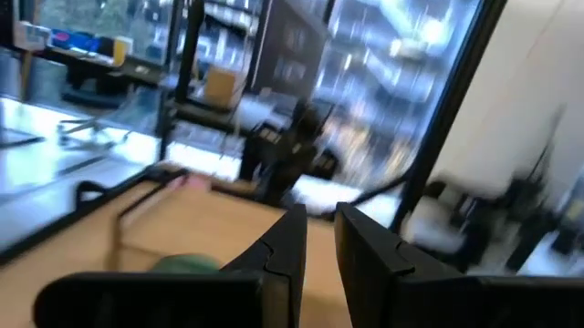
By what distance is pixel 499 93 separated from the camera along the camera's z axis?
1.611m

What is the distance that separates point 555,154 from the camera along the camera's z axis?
1.674 m

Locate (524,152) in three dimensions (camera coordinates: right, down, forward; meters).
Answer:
(1.314, -0.085, 1.672)

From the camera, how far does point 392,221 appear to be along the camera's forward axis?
820 millimetres

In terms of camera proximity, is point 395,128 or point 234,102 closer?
point 234,102

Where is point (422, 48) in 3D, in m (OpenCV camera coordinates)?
(1.350, -1.259, 3.109)

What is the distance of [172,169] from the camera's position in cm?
88.6

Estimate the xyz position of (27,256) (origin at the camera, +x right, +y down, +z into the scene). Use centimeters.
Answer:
(-43.9, 14.7, 48.1)

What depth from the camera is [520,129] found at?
1.647 meters

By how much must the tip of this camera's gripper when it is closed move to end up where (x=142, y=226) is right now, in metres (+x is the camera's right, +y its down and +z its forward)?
(-0.216, 0.061, 0.288)

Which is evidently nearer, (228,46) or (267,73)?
(267,73)

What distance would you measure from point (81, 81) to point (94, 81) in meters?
0.114

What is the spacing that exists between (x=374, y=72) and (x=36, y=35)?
10.577 ft

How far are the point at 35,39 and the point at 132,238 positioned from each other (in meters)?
3.297

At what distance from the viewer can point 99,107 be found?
9.965ft

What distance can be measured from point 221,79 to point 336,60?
2.101m

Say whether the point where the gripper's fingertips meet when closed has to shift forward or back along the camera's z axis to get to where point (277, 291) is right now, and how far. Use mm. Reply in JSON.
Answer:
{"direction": "back", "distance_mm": 67}

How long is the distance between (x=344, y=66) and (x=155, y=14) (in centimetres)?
194.5

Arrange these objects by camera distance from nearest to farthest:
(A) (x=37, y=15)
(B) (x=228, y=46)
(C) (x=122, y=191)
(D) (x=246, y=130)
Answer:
(C) (x=122, y=191) < (D) (x=246, y=130) < (B) (x=228, y=46) < (A) (x=37, y=15)

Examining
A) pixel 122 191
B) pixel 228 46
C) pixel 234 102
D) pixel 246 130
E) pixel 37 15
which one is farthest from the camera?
pixel 37 15

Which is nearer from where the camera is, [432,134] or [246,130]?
[432,134]

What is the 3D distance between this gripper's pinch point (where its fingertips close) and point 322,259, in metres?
0.356

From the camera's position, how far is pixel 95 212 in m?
0.638

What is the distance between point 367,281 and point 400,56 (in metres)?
3.463

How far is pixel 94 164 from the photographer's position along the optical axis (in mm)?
2695

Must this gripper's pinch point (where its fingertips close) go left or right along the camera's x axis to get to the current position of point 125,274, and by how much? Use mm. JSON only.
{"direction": "left", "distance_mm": 31}

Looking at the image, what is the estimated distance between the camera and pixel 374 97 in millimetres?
3273
